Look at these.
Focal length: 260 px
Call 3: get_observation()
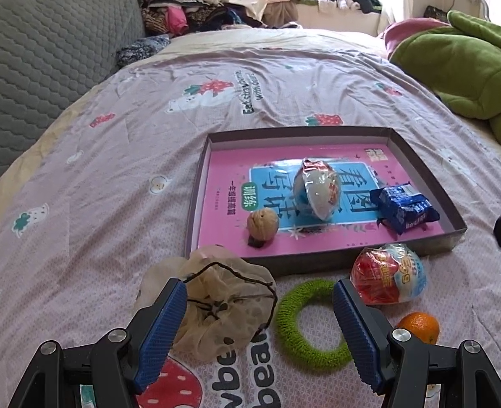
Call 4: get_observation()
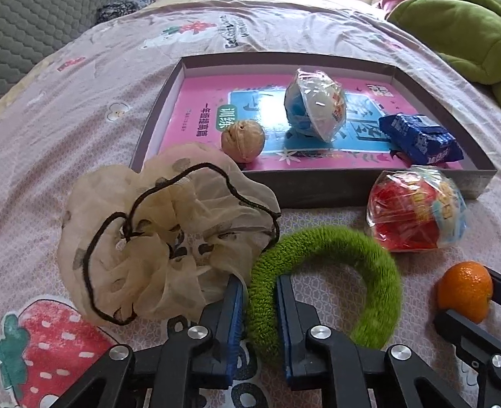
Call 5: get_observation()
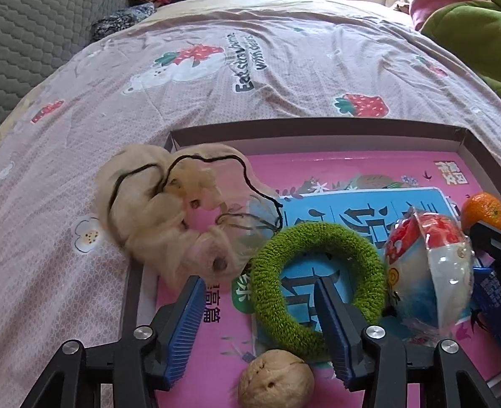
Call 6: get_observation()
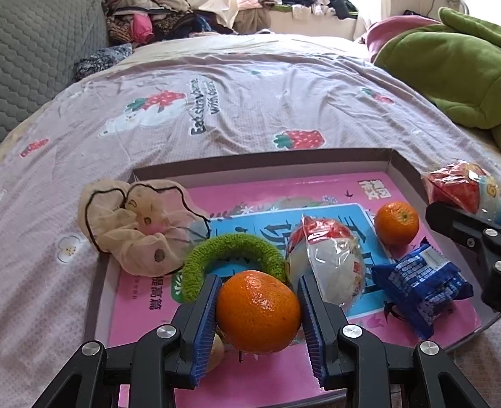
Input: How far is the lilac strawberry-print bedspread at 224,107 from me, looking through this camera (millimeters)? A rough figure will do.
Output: 418 mm
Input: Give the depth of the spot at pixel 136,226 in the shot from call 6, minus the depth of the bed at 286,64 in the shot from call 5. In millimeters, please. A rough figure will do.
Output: -155 mm
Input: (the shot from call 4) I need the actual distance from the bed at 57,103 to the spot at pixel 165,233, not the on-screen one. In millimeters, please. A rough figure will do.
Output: 339 mm
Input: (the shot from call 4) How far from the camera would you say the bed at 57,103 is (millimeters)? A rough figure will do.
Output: 280 mm
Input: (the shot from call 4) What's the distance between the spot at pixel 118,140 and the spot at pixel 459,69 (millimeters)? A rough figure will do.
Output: 733 mm
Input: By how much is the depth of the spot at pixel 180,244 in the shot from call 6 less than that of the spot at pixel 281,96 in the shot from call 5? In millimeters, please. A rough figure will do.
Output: 94 mm
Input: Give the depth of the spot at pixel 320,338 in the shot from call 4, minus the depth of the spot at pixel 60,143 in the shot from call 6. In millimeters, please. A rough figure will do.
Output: -289 mm
